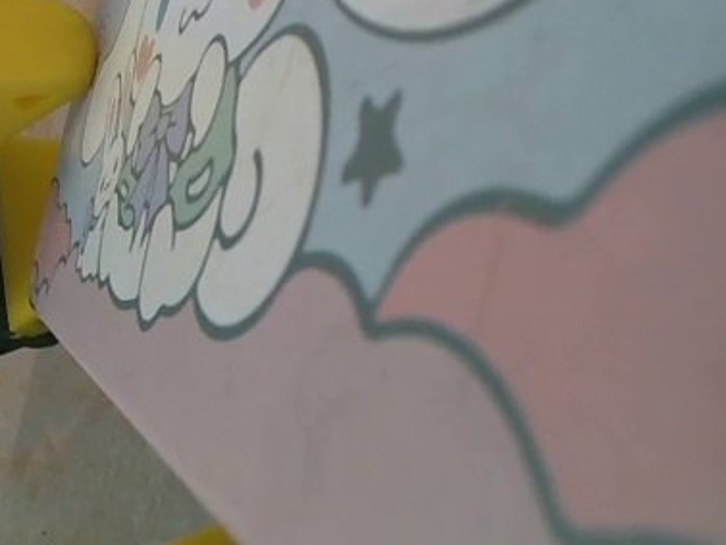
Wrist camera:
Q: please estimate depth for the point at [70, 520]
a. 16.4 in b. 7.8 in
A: a.
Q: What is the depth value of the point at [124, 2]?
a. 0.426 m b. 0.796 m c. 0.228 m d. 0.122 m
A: d.
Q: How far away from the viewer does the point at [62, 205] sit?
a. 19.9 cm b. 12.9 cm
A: b.
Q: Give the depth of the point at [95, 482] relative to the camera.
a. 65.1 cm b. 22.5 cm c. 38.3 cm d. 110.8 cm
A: c.
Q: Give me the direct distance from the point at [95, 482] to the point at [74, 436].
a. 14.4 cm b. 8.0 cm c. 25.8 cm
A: b.
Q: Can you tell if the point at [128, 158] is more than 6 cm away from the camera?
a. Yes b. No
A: a.
